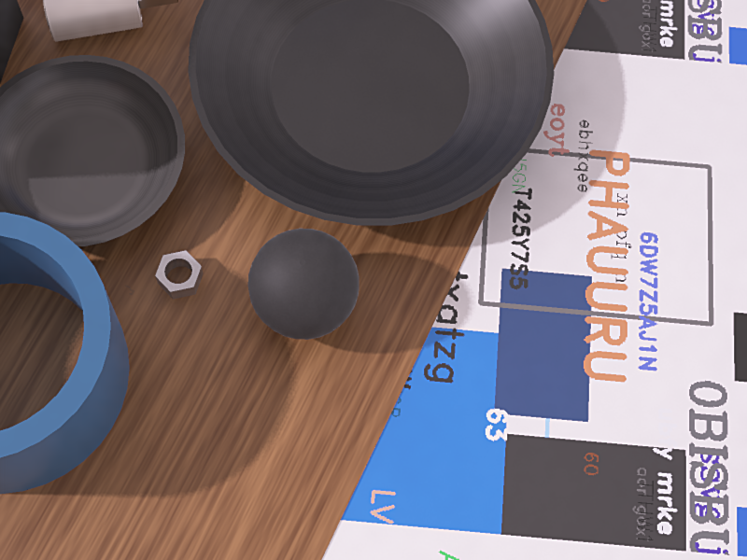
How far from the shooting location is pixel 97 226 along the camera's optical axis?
0.539m

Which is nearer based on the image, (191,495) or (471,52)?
(191,495)

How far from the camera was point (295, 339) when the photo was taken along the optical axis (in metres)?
0.531

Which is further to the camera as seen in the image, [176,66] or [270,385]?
[176,66]

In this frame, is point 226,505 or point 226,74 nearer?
point 226,505

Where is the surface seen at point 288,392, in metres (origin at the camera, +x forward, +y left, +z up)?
(0.522, 0.033, -0.044)

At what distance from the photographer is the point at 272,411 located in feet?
1.704

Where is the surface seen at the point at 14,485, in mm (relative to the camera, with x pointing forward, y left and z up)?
(496, 133, -76)

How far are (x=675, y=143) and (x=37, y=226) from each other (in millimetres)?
266

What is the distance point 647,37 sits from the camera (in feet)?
1.929

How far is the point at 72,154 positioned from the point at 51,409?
13.0 cm

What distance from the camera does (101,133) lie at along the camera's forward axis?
1.828 ft

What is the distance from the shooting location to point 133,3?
1.844ft

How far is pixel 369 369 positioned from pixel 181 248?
91 mm

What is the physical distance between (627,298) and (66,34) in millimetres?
259

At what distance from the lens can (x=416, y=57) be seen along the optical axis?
57.5 centimetres

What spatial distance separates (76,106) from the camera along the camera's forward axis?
0.561 m
